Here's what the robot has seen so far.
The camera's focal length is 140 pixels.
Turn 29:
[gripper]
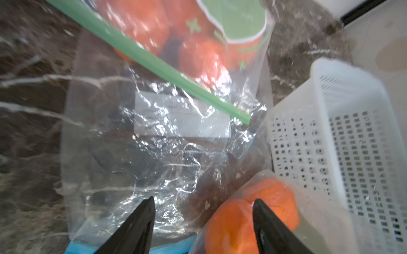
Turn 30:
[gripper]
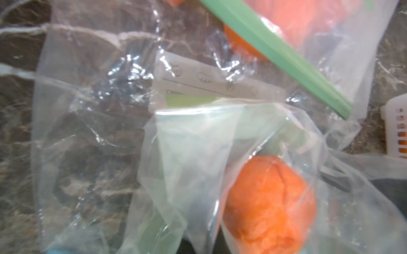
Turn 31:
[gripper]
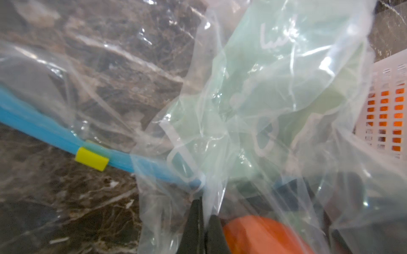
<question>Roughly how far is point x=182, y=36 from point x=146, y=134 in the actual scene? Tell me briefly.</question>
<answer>Close to 69 mm.</answer>
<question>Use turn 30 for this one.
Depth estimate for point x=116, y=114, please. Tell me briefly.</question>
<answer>Its depth is about 106 mm.</answer>
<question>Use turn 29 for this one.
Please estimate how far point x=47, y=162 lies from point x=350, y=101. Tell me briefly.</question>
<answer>Somewhere around 472 mm.</answer>
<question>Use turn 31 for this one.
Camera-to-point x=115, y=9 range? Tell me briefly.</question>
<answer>Approximately 81 mm.</answer>
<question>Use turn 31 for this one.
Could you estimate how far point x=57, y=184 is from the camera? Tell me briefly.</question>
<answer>72 mm.</answer>
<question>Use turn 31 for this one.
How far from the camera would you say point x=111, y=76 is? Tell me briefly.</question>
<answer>I'd estimate 82 mm.</answer>
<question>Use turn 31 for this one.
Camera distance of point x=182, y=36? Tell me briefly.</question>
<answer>Approximately 100 mm.</answer>
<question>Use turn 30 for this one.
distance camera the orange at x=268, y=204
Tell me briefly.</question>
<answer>90 mm or so.</answer>
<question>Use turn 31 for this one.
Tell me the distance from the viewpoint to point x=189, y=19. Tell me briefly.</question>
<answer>Somewhere near 102 mm.</answer>
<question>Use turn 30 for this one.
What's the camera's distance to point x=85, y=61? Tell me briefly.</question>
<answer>Depth: 101 mm.</answer>
